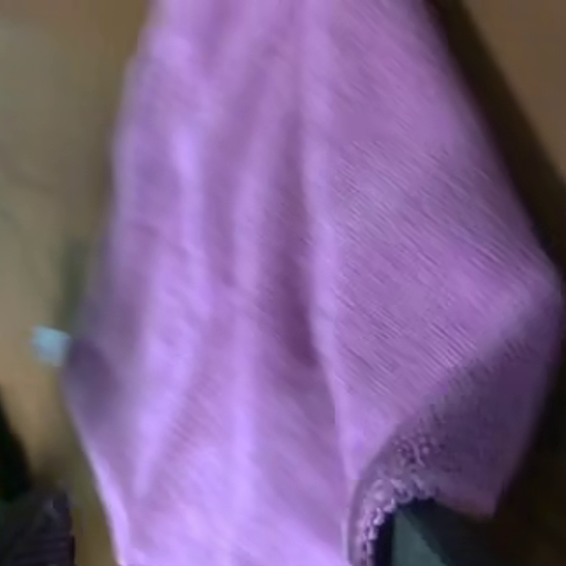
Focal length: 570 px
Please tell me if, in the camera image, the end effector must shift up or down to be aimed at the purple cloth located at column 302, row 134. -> up
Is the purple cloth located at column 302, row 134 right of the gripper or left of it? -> right
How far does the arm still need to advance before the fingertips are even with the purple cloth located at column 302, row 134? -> around 0.111 metres
